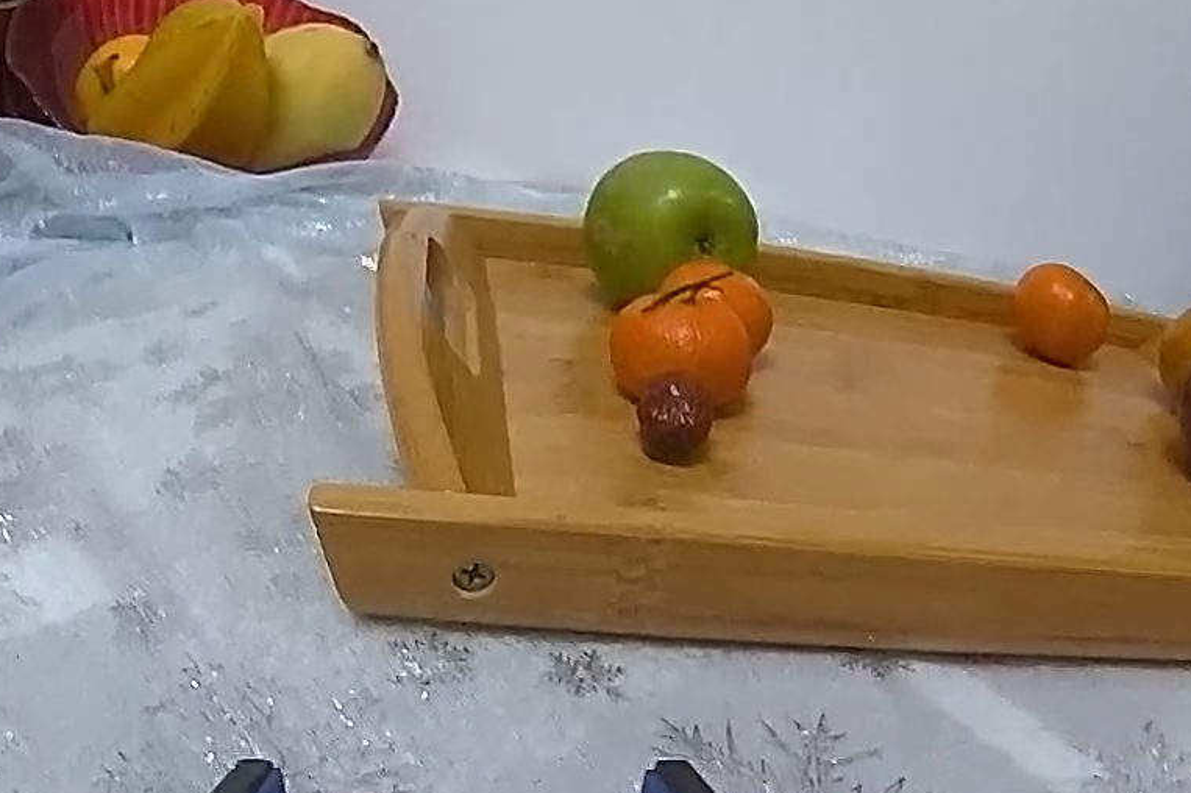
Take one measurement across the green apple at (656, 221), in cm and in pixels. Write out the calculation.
Real size ≈ 5.7 cm
Endpoints: (585, 242), (746, 195)
Size in pixels = √((746 − 585)² + (242 − 195)²) = 168 px
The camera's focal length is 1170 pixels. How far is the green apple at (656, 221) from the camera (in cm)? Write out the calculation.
Depth = focal length × real size / size in pixels = 1170 × 5.7 / 168 = 39.7 cm
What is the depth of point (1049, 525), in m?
0.287
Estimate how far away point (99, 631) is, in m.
0.222
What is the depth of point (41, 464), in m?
0.282
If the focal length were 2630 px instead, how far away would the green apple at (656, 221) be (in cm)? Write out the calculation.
Depth = focal length × real size / size in pixels = 2630 × 5.7 / 168 = 89.2 cm
